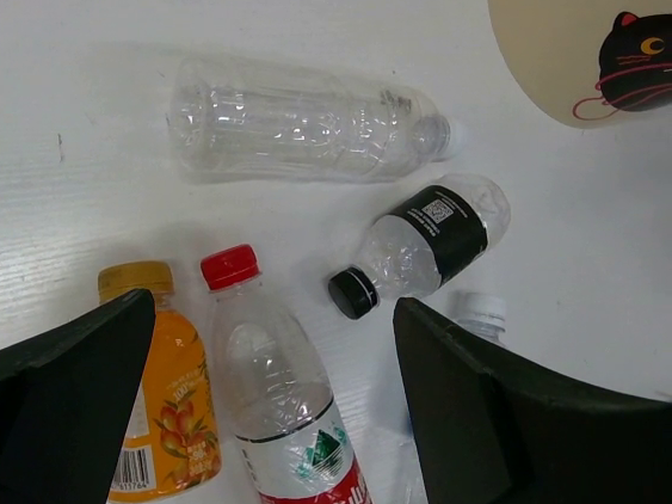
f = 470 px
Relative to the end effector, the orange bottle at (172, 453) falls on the left.
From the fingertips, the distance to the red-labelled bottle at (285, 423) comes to 5.0 in.
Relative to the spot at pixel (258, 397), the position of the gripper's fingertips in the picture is higher.
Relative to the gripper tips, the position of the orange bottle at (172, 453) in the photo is lower.
